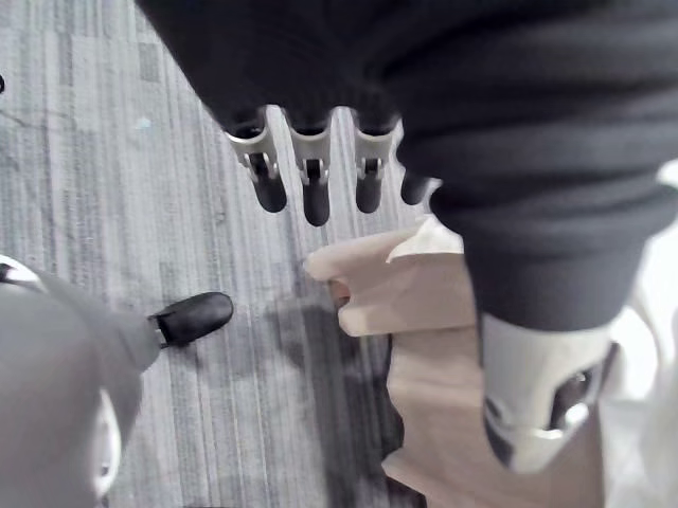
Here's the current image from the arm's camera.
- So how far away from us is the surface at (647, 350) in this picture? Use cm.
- Roughly 20.8 centimeters
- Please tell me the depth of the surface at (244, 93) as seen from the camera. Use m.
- Roughly 0.099 meters
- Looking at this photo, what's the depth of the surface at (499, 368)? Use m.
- Roughly 0.089 meters
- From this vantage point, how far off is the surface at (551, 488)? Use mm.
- Roughly 280 millimeters
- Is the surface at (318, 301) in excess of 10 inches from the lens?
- Yes
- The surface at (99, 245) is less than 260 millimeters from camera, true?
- No
